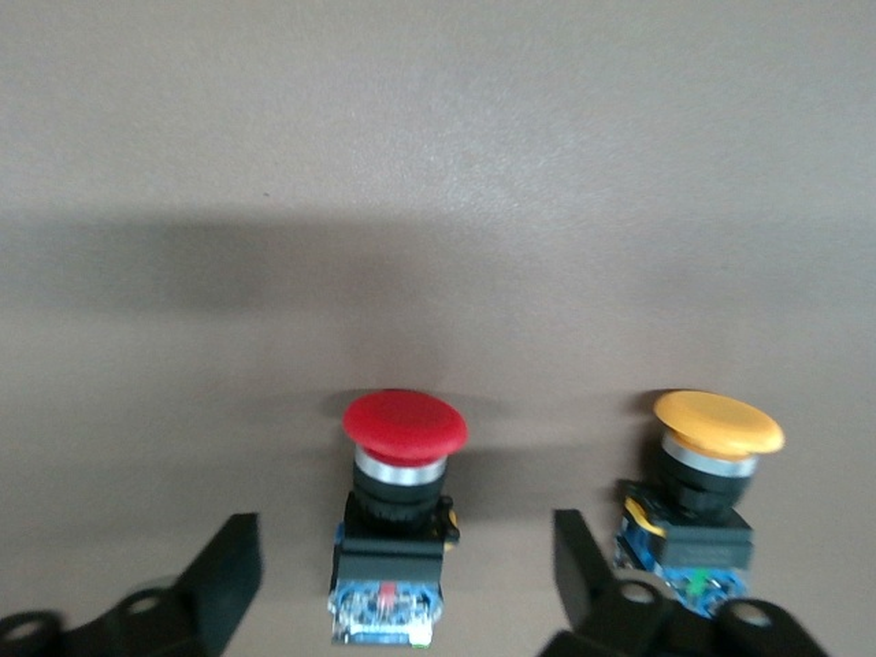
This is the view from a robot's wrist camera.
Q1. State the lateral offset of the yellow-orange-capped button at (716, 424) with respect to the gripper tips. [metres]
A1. 0.099 m right, roughly.

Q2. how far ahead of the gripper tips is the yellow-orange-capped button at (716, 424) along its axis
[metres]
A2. Around 0.007 m forward.

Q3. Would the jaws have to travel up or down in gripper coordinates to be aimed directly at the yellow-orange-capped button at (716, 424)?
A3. Move up.

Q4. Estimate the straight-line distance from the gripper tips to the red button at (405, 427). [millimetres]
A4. About 32 mm straight-line.

